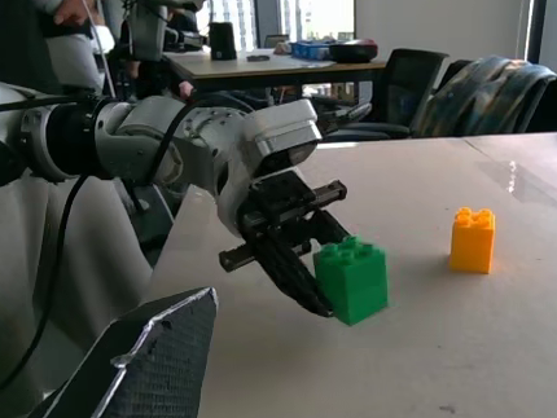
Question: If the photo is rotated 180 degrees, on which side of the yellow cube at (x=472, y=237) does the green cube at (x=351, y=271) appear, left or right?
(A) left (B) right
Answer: B

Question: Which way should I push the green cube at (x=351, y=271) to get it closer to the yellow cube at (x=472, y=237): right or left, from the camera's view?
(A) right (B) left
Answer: A

